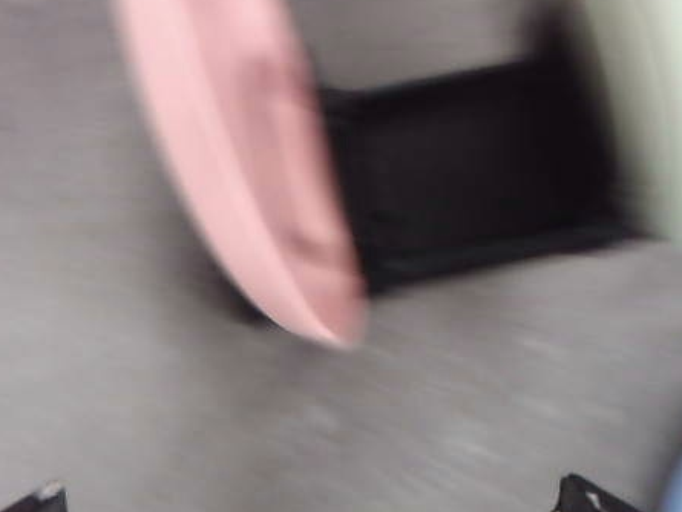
The approach-axis offset between the TCP and the pink plate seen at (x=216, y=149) is 4.0 inches.
Measured against the claw, the pink plate lies left.
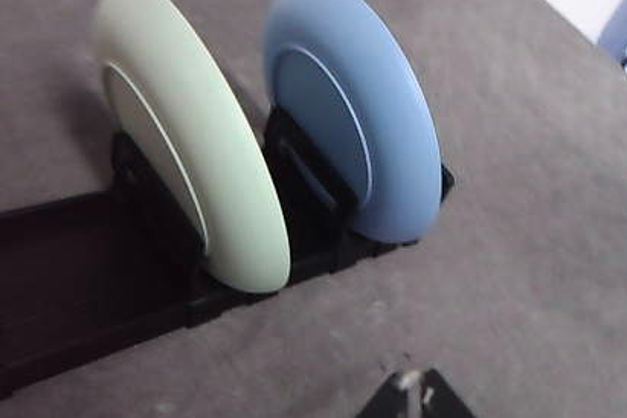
The approach-axis offset between the TCP and the black rack seen at (x=41, y=289) is 11.0 inches.
Measured against the claw, the black rack seen at (x=41, y=289) lies left.
